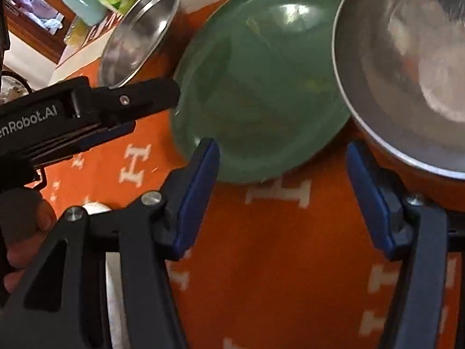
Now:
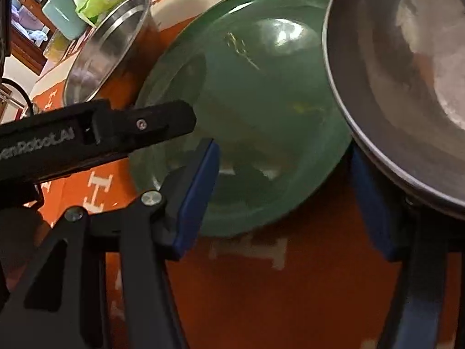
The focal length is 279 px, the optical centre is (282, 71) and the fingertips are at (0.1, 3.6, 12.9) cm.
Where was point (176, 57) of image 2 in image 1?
[204, 38]
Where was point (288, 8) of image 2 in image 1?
out of view
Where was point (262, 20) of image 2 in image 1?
[278, 5]
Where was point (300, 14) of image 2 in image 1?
out of view
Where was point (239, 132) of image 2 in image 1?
[259, 102]
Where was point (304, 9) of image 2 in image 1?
out of view
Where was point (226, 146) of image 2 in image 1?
[248, 115]
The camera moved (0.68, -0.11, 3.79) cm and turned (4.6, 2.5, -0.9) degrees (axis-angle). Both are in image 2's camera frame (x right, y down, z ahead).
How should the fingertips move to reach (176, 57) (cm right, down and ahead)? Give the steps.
In image 1: (204, 38)
Lens distortion: too large to triangulate
Depth ≈ 21.9 cm
Right of the camera ≈ -8.8 cm
Down from the camera ≈ -1.2 cm
From the fingertips = (right, down, depth) - fingertips = (-8.8, -1.2, 21.9) - (0.1, 3.6, 12.9) = (-8.9, -4.8, 9.0) cm
Between the fingers? no
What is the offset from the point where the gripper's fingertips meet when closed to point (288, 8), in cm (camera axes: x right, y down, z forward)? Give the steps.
In image 1: out of view, so can't triangulate
Depth ≈ 18.8 cm
Right of the camera = (x - centre x) · depth / focal length = (288 - 282) · 18.8 / 279 = 0.4 cm
Down from the camera = (y - centre y) · depth / focal length = (8 - 71) · 18.8 / 279 = -4.2 cm
From the fingertips = (right, down, depth) - fingertips = (0.4, -4.2, 18.8) - (0.1, 3.6, 12.9) = (0.3, -7.8, 5.9) cm
Between the fingers? no
